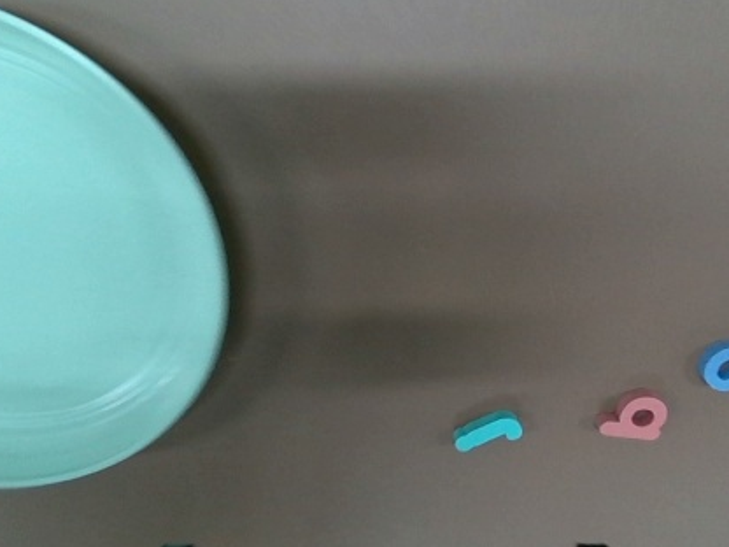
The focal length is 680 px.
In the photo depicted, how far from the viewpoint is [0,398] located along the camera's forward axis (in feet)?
1.018

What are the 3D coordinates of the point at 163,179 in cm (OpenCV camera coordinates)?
(-7.7, -3.6, 27.2)

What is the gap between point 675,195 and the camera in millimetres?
286

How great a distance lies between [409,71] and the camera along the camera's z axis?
26.7 centimetres

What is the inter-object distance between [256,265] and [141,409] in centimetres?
8.1

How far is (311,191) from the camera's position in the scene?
0.284 metres

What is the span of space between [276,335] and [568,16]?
180 millimetres

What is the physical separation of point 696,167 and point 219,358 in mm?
226

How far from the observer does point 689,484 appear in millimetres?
345

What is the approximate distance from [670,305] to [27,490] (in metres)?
0.319

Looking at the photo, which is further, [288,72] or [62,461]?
[62,461]

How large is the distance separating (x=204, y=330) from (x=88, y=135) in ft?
0.283

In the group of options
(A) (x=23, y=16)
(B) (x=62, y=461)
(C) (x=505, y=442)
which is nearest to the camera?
(A) (x=23, y=16)

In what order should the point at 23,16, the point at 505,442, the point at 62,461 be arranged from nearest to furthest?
the point at 23,16 → the point at 62,461 → the point at 505,442

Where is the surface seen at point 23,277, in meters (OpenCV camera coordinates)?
(-0.139, 0.002, 0.292)

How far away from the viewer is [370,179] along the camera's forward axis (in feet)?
0.928

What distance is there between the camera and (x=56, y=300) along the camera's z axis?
0.295 meters

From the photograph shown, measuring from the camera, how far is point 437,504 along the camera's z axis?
34.5 cm

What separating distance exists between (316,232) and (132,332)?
9.0cm

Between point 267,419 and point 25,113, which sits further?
point 267,419

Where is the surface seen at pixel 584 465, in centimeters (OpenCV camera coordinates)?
(11.4, 10.0, 33.8)

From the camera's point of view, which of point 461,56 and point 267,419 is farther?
point 267,419

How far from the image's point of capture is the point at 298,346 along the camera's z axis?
0.310 m
